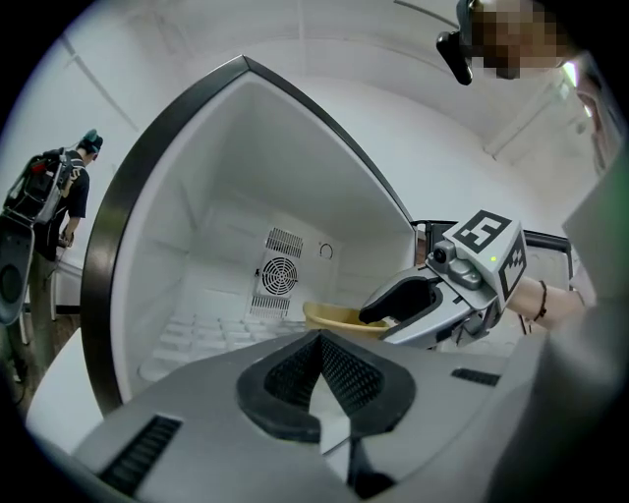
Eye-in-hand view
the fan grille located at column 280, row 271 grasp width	78 mm
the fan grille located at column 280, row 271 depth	307 mm
